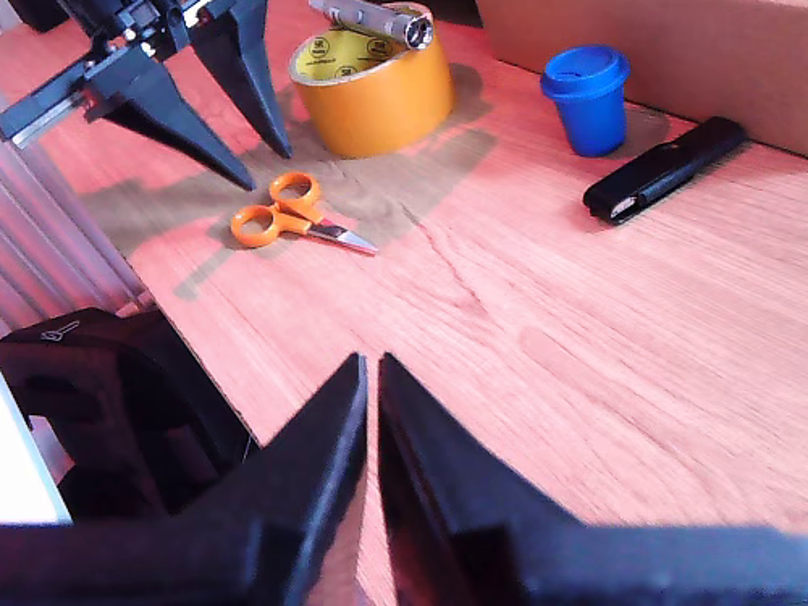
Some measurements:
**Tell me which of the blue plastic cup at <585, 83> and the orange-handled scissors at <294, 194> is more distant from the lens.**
orange-handled scissors

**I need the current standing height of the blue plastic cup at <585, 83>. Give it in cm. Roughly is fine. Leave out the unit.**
4

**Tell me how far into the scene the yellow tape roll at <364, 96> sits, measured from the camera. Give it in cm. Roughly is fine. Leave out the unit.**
38

